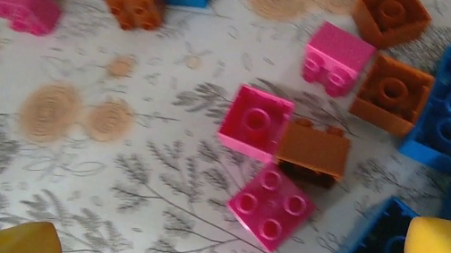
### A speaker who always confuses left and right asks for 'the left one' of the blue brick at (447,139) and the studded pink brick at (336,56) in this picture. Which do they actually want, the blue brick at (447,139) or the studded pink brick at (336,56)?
the blue brick

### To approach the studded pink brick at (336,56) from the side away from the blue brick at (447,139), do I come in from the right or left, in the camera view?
left

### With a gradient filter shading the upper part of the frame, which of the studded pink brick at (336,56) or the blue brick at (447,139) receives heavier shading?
the studded pink brick

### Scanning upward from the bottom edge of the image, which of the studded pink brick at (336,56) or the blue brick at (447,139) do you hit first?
the blue brick

